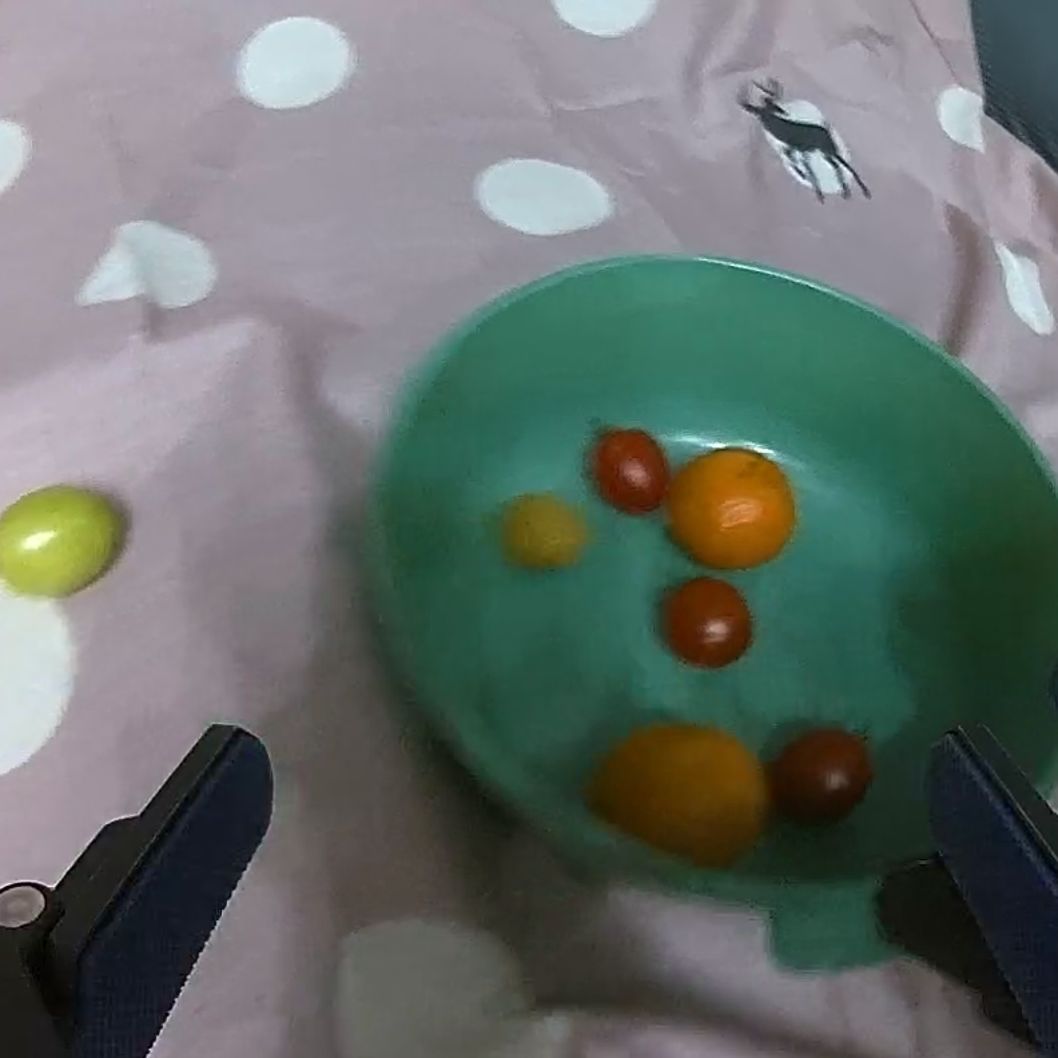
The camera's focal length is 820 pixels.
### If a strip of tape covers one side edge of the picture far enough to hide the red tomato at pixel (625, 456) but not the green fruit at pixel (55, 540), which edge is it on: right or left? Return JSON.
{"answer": "right"}

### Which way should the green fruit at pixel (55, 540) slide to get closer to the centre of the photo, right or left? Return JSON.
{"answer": "right"}

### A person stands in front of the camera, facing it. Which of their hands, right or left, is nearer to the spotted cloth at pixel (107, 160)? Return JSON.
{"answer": "right"}

